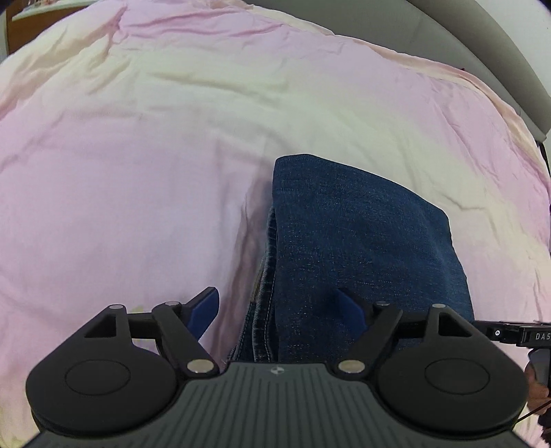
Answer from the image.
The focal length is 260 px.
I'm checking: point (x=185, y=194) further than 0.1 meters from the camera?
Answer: yes
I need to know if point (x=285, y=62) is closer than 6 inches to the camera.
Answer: no
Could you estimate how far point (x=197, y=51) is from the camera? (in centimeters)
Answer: 29.2 centimeters
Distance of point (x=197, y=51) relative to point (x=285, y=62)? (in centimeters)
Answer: 14.0 centimeters
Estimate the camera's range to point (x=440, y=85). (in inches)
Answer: 21.7 inches
